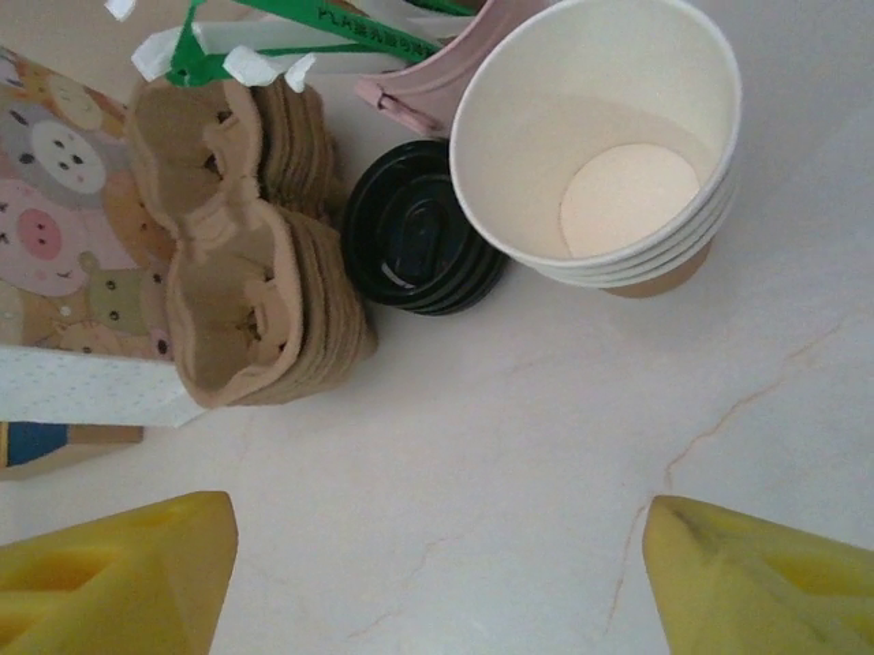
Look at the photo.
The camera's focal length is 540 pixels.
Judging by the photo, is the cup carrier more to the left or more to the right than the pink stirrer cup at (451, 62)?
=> Left.
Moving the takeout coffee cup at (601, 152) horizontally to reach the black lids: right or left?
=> Left.
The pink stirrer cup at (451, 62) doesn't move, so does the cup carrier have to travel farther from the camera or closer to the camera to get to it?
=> Closer.
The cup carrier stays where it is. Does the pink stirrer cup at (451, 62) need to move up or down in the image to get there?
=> Down.
